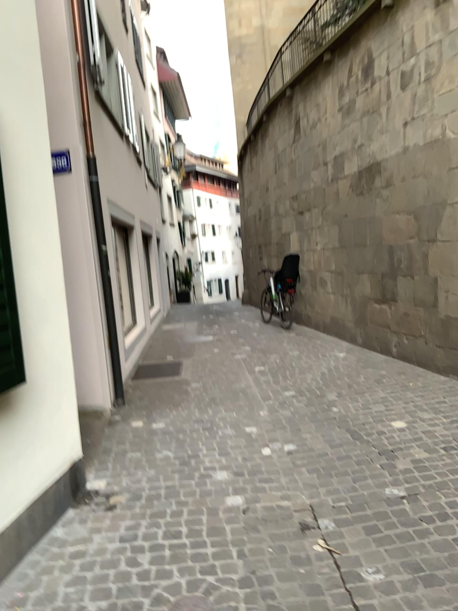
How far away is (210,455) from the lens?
3.77m

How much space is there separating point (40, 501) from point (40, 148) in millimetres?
1998

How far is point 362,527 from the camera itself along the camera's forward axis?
2709 millimetres

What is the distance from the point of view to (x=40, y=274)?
2967mm

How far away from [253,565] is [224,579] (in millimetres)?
170

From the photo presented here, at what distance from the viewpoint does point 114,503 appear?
3.11m

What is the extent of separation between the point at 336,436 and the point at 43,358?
2.27 metres

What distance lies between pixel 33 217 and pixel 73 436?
1394mm

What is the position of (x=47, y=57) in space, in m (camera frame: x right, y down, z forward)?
(-1.14, -1.54, 3.21)

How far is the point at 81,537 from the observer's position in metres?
2.75

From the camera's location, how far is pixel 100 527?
2.84 meters

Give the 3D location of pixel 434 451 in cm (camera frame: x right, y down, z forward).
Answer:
(140, 101, 352)

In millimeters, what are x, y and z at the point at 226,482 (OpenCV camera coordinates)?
(-22, 1159, 3330)

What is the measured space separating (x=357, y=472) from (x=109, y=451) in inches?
73.4

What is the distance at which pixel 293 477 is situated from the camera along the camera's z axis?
11.0ft

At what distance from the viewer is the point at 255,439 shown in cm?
406

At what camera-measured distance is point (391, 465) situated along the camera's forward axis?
3.38 metres
